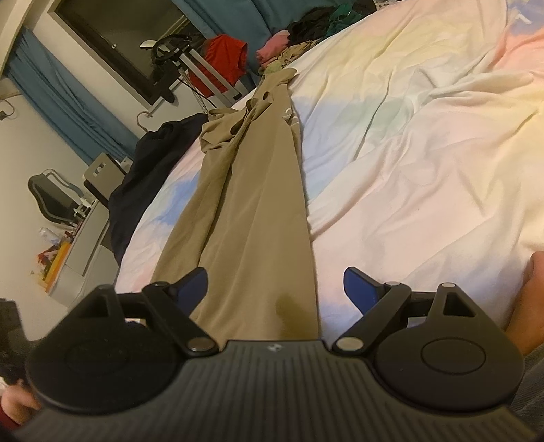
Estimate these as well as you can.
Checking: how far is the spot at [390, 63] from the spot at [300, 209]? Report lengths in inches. 13.1 inches
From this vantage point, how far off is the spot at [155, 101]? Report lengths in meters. 1.645 meters
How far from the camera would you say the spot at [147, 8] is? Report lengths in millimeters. 1206 millimeters
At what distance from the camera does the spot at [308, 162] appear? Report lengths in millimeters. 333 millimeters
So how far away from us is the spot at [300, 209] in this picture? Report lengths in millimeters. 273 millimeters
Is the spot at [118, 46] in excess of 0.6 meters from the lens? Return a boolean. true
